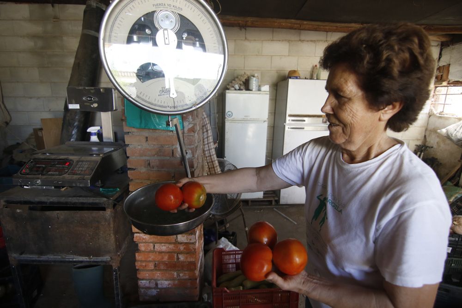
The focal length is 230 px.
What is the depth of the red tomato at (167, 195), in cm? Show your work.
Opposite edges: (169, 182), (169, 211)
Physical size ≈ 9.4 cm
Size in pixels = 211 - 182 = 29 px
Depth = focal length · physical size / size in pixels = 230 · 9.4 / 29 = 74.6 cm
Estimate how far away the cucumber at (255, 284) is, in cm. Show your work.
Opposite edges: (242, 284), (269, 284)
Physical size ≈ 12.6 cm
Size in pixels = 269 - 242 = 27 px
Depth = focal length · physical size / size in pixels = 230 · 12.6 / 27 = 107.3 cm
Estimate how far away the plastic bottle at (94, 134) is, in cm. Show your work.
Opposite edges: (93, 126), (93, 141)
Physical size ≈ 11.1 cm
Size in pixels = 141 - 126 = 15 px
Depth = focal length · physical size / size in pixels = 230 · 11.1 / 15 = 170.2 cm
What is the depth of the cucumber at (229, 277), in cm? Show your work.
Opposite edges: (216, 281), (241, 271)
Physical size ≈ 13.0 cm
Size in pixels = √((241 - 216)² + (281 - 271)²) = 27 px
Depth = focal length · physical size / size in pixels = 230 · 13.0 / 27 = 110.7 cm
